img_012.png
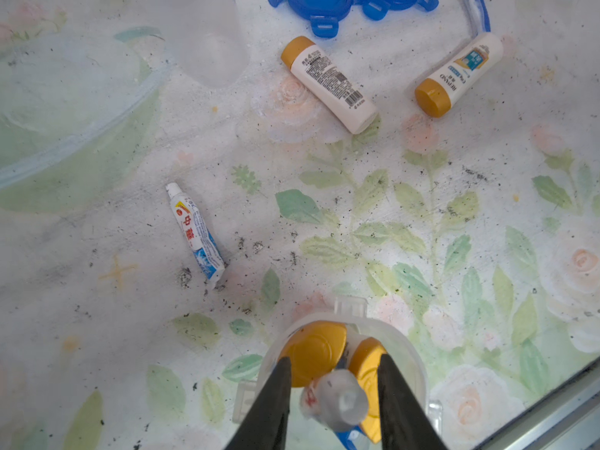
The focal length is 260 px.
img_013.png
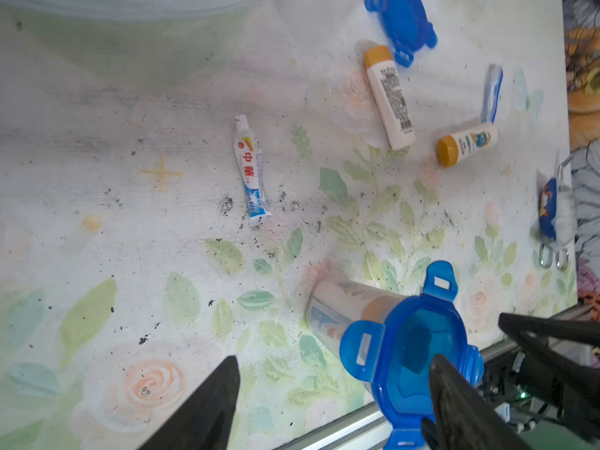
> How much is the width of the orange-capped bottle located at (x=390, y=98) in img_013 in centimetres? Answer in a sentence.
The span of the orange-capped bottle located at (x=390, y=98) in img_013 from edge to edge is 3.6 cm.
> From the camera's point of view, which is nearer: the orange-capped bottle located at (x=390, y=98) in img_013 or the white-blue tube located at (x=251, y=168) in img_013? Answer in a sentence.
Comparing the orange-capped bottle located at (x=390, y=98) in img_013 with the white-blue tube located at (x=251, y=168) in img_013, the nearer to the camera is the white-blue tube.
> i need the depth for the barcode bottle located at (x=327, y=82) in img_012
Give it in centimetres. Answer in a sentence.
The camera sees the barcode bottle located at (x=327, y=82) in img_012 at a depth of 27.4 cm.
